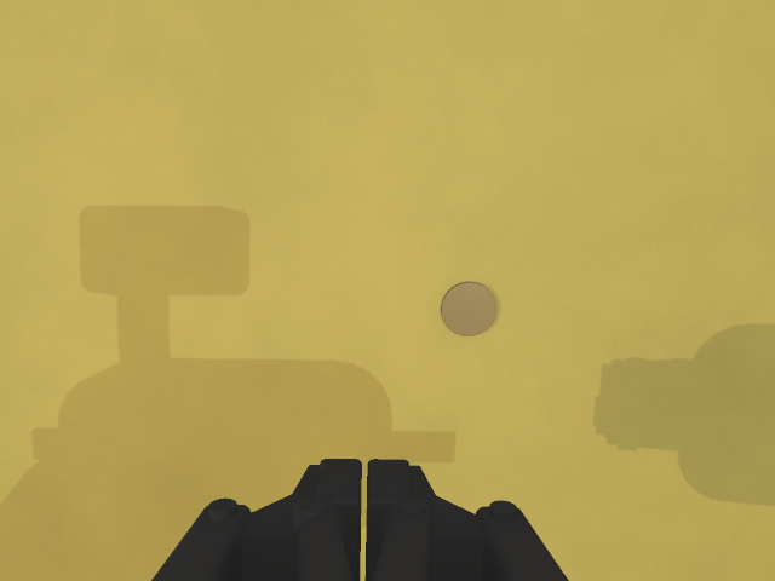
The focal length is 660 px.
Q: in the tool frame, how should the end effector translate to align with the coin?
Right: 34 mm and up: 24 mm.
As viewed from the wrist camera, by how much is pixel (3,194) above or below the gripper's line?
Up: 62 mm.
What planar move lines the claw up with pixel (735,271), no forward motion?
Right: 124 mm and up: 36 mm.
